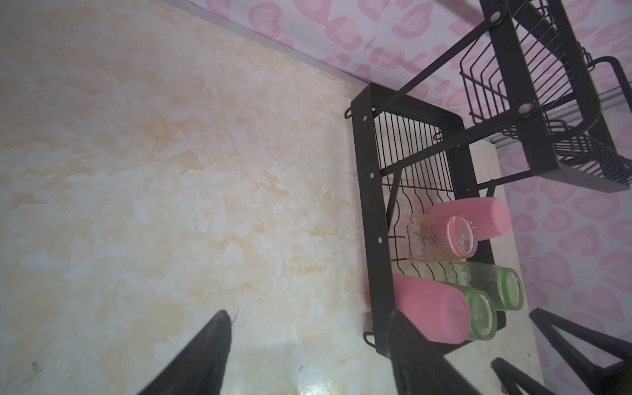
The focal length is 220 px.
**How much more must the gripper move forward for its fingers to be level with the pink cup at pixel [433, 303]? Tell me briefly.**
Looks like 12.3 cm.

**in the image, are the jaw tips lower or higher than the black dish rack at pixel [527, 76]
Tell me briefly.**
The jaw tips are lower in the image.

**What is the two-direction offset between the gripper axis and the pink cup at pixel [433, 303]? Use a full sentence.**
Move the gripper 15.6 cm to the right and 14.1 cm down.

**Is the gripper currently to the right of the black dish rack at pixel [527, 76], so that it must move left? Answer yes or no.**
no

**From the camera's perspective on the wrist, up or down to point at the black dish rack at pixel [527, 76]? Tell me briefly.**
Direction: up.

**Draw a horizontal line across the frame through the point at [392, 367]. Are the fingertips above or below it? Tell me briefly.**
The fingertips appear above the point at [392, 367] in the frame.

